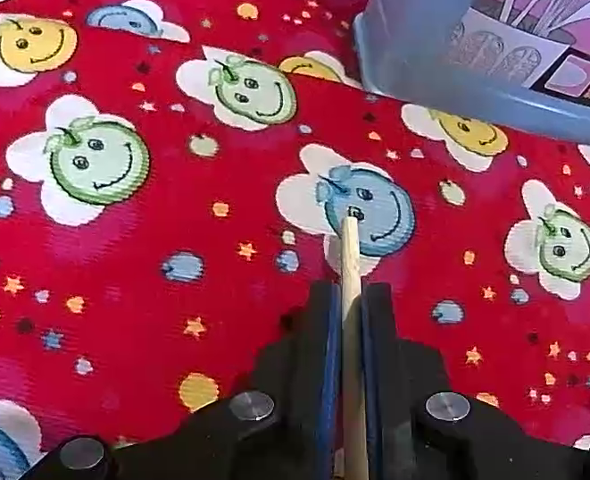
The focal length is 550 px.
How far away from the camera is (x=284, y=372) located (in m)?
0.095

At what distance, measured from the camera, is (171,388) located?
4.64 inches

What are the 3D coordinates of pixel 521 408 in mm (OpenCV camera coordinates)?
(60, 48, 138)

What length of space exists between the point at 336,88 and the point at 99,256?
0.097m

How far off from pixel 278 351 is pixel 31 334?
5.7 cm

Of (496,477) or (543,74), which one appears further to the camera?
(543,74)

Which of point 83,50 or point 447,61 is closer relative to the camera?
point 83,50

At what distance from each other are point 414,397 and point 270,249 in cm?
6.6

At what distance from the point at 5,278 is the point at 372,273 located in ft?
0.306

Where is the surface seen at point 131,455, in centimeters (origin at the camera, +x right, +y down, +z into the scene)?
(-2.5, 3.3, 7.7)

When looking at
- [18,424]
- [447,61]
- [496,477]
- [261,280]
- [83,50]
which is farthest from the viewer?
[447,61]

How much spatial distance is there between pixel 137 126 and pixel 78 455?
9.9cm

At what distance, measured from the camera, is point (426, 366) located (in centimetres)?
9.2

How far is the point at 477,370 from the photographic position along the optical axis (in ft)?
0.463

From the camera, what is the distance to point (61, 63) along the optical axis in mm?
153

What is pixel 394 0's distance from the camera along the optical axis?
0.612 feet

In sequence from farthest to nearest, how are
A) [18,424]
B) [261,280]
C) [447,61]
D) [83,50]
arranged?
[447,61] > [83,50] > [261,280] > [18,424]

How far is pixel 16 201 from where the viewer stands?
12.7cm

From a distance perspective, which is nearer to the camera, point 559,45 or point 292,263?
point 292,263

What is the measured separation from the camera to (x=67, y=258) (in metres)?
0.125

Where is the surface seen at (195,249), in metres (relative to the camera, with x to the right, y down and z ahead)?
(-0.024, 0.003, 0.135)

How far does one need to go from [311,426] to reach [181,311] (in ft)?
0.185

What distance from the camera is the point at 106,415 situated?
110mm
